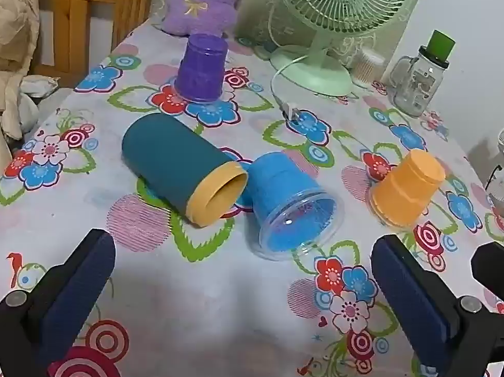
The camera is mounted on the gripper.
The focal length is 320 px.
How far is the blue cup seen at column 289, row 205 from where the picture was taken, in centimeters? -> 23.6 centimeters
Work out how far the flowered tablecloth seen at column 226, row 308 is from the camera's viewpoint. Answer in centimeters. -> 21.7 centimeters
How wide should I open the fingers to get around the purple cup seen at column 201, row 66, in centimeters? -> 5.9 centimeters
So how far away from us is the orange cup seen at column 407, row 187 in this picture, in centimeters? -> 30.6 centimeters
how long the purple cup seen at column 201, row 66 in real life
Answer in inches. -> 3.6 inches
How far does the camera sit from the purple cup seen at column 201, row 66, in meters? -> 0.386 meters
